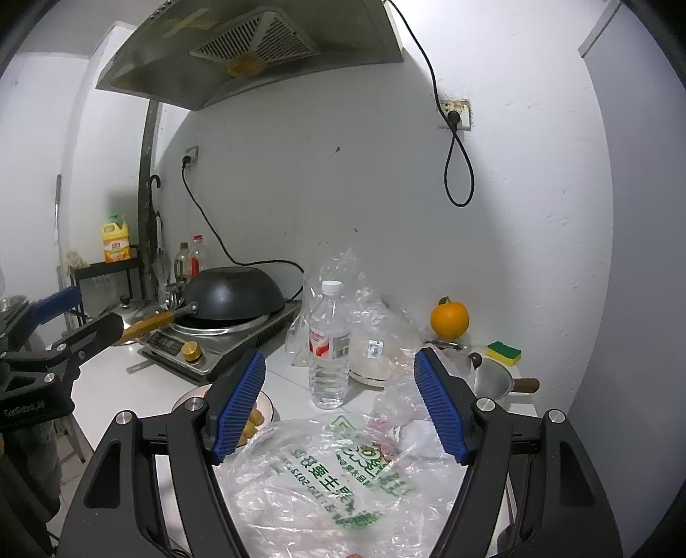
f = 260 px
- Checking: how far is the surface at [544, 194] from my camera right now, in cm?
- Around 51.3 cm
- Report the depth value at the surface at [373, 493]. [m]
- Around 0.254 m
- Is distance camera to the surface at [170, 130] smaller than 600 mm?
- Nope
